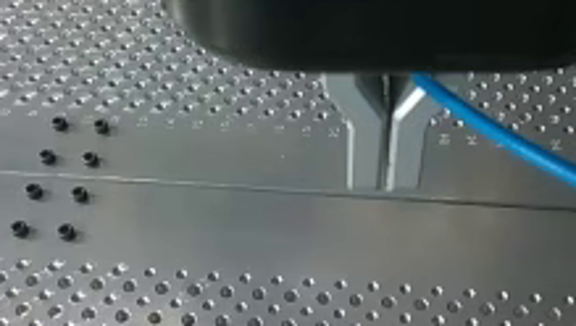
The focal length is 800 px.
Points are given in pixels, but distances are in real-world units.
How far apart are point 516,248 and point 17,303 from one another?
12.34 inches

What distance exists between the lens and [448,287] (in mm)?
498

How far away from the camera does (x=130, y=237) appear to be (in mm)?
524

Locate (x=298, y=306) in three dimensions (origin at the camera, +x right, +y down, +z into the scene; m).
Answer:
(0.007, 0.087, 0.491)

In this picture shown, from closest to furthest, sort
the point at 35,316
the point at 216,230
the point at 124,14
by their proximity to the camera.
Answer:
the point at 35,316 < the point at 216,230 < the point at 124,14

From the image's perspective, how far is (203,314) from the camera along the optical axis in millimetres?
490

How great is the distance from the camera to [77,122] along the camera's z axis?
1.924ft

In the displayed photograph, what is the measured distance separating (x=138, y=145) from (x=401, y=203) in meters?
0.190

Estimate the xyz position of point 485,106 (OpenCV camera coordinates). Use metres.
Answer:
(0.148, -0.042, 0.592)

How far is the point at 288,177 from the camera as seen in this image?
1.811ft

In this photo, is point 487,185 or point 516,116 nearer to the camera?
point 487,185

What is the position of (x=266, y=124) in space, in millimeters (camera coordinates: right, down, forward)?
(-15, -28, 582)

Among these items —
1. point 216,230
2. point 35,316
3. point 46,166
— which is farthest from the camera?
point 46,166

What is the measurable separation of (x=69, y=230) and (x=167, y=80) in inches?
5.76

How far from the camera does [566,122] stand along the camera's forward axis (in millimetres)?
580

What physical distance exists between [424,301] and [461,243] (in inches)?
1.97

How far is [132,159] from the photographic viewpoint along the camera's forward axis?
564 millimetres

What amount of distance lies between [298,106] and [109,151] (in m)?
0.140

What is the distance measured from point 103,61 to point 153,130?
0.084 meters

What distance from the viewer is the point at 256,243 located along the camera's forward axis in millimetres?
520

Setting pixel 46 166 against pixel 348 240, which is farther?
pixel 46 166

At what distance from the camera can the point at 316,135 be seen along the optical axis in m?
0.575

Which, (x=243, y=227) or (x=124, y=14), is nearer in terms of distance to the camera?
(x=243, y=227)
